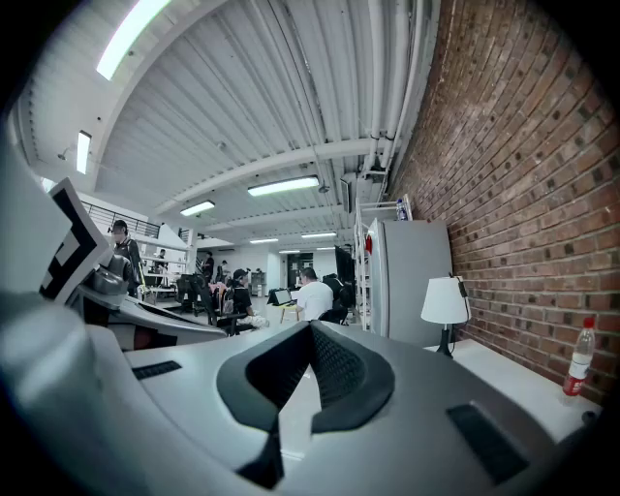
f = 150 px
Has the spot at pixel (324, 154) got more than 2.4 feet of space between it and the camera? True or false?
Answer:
true
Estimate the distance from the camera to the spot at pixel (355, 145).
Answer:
5.3 feet, roughly.
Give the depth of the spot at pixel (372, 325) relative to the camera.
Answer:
Estimated at 3.7 feet.
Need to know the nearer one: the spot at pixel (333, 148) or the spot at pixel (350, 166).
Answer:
Looks like the spot at pixel (333, 148).
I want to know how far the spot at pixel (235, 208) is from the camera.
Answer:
It's roughly 11.2 feet from the lens.
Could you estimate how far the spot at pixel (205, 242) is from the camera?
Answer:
It's roughly 14.5 feet from the lens.
